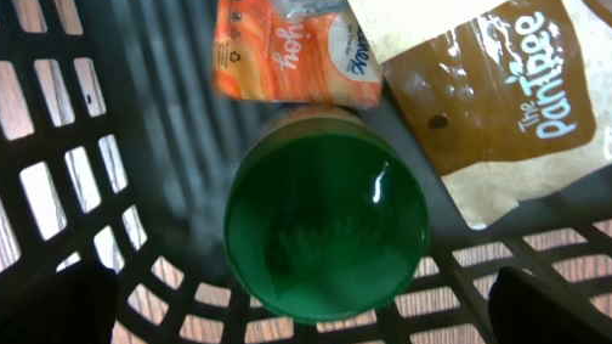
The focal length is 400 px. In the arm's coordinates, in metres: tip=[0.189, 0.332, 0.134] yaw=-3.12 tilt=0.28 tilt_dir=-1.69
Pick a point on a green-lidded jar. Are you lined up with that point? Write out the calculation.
Green-lidded jar: at (327, 229)
Where the gripper would land: (293, 233)
Error right in the picture ≈ 0.010 m
Error up in the picture ≈ 0.001 m
Picture right, in the arm's axes = (cos(yaw), sin(yaw)) = (cos(-3.12), sin(-3.12)) = (-1.000, -0.022)
Picture up, in the arm's axes = (-sin(yaw), cos(yaw)) = (0.022, -1.000)
Move = error right × picture right + error up × picture up = 0.010 × (-1.000, -0.022) + 0.001 × (0.022, -1.000) = (-0.010, -0.001) m
Goal = tip + move = (0.189, 0.332) + (-0.010, -0.001) = (0.179, 0.331) m
Length of the move = √((-0.010)² + (-0.001)²) = 0.010 m
Lined up (within 0.02 m)? 0.010 < 0.02, so yes
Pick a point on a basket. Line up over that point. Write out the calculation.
Basket: at (71, 172)
Where the gripper would land: (293, 233)
Error right in the picture ≈ -0.085 m
Error up in the picture ≈ 0.011 m
Picture right, in the arm's axes = (cos(yaw), sin(yaw)) = (cos(-3.12), sin(-3.12)) = (-1.000, -0.022)
Picture up, in the arm's axes = (-sin(yaw), cos(yaw)) = (0.022, -1.000)
Move = error right × picture right + error up × picture up = -0.085 × (-1.000, -0.022) + 0.011 × (0.022, -1.000) = (0.085, -0.009) m
Goal = tip + move = (0.189, 0.332) + (0.085, -0.009) = (0.274, 0.323) m
Length of the move = √(0.085² + (-0.009)²) = 0.085 m
Lined up to begin with (within 0.02 m)? 0.085 ≥ 0.02, so no
